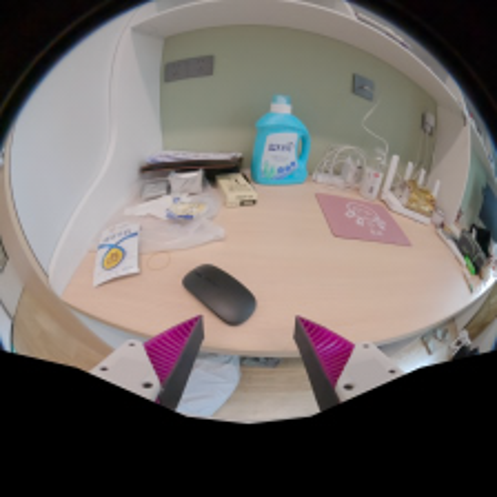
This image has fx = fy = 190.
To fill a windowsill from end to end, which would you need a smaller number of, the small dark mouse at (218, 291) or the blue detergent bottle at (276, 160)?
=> the blue detergent bottle
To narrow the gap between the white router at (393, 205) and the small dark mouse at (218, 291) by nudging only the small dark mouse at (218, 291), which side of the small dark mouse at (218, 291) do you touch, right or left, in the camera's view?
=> left
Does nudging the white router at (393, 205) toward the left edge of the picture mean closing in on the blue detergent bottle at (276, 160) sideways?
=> yes
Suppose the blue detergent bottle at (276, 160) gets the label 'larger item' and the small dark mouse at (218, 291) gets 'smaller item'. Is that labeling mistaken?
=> no
